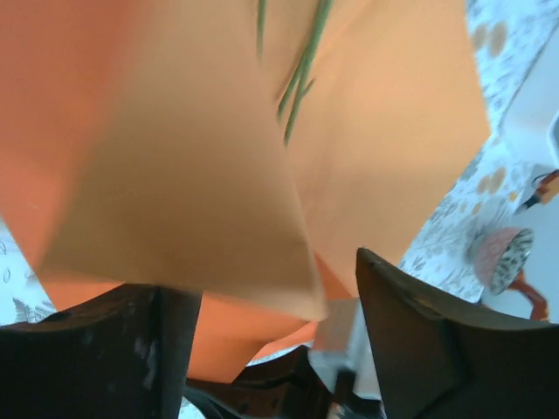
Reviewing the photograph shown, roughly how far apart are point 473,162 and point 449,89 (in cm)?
13.9

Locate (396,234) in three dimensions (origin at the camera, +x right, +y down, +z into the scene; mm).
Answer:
(149, 30, 423)

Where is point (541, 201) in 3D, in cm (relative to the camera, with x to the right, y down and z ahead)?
(50.2, -1.7, 63.9)

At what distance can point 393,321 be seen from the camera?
9.6 cm

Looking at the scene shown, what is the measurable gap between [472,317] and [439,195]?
0.42 meters

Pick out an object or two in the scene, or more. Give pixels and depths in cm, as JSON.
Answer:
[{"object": "stems", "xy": [301, 84], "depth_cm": 26.9}]

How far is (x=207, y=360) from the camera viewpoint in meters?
0.24

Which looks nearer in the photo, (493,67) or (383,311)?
(383,311)

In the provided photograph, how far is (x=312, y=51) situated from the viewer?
0.859 feet

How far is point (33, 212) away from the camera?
0.20 m

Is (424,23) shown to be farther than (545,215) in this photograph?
No

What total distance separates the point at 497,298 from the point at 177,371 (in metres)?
0.79

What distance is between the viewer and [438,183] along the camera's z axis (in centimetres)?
43.5

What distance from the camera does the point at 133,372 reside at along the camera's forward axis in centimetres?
7.8

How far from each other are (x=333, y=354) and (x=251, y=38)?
0.20 meters

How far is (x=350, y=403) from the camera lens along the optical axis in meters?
0.16

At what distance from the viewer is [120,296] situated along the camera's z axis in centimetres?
8.9
